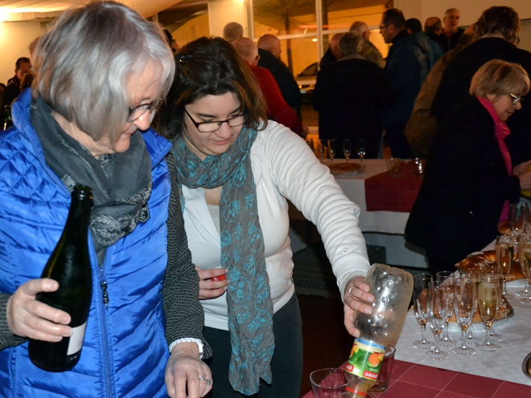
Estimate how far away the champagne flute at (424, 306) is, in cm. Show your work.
Endpoints: (424, 272), (422, 349)
Physical size ≈ 19.6 cm
Size in the image = √((424 − 422)² + (349 − 272)²) = 77 px
Focal length ≈ 640 px
Distance = focal length × physical size / size in the image = 640 × 19.6 / 77 = 162.9 cm
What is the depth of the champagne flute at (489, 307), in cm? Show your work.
Endpoints: (489, 273), (489, 350)
Physical size ≈ 19.6 cm
Size in the image = 350 − 273 = 77 px
Distance = focal length × physical size / size in the image = 640 × 19.6 / 77 = 162.9 cm
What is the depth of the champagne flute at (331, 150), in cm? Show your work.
Endpoints: (331, 139), (332, 159)
Physical size ≈ 14.9 cm
Size in the image = √((332 − 331)² + (159 − 139)²) = 20 px
Distance = focal length × physical size / size in the image = 640 × 14.9 / 20 = 476.8 cm
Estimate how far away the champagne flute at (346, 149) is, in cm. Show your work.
Endpoints: (347, 138), (347, 160)
Physical size ≈ 15.0 cm
Size in the image = 160 − 138 = 22 px
Distance = focal length × physical size / size in the image = 640 × 15.0 / 22 = 436.4 cm
